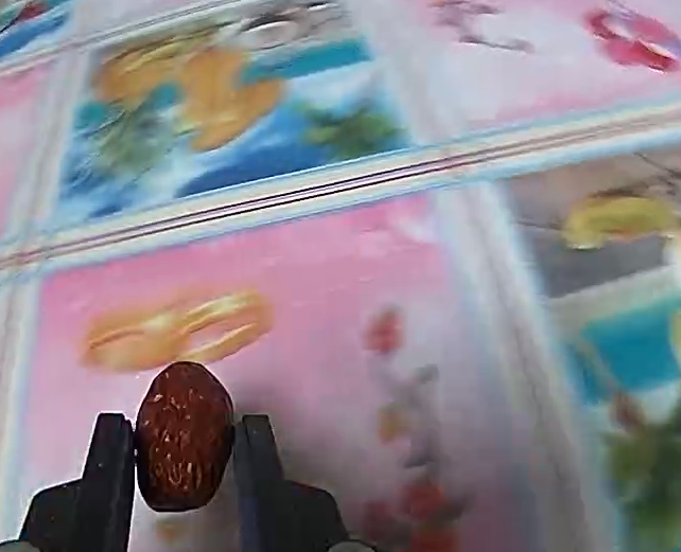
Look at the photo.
Prompt: How much is the distance from the red date at (180, 441) to pixel (74, 84), in millimetres?
Response: 214

Prompt: Tell me the distance between the camera and the red date at (180, 441). In millimetres, please.
Response: 115

Prompt: how far past pixel (10, 493) is pixel (74, 84), depth-wise
In millimetres, please.
Response: 120

